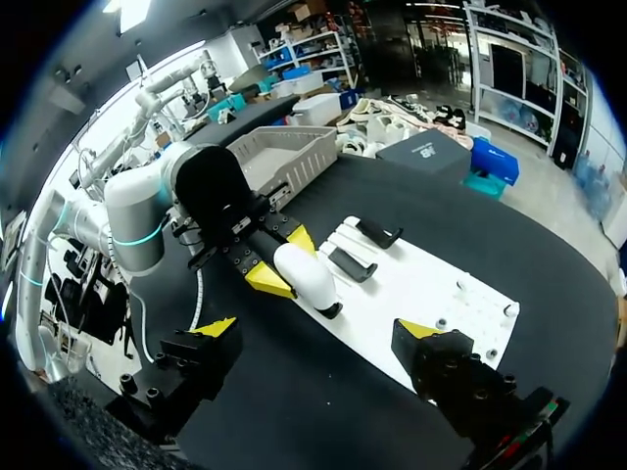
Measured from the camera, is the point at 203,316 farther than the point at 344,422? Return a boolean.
true
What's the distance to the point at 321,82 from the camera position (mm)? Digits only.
2041
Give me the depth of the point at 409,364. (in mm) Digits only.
79
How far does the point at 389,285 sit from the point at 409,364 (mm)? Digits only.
172
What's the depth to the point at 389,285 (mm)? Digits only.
245
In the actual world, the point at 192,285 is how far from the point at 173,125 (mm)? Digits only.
3170
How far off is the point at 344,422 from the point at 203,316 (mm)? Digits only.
280
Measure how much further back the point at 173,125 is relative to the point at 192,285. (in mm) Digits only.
1755
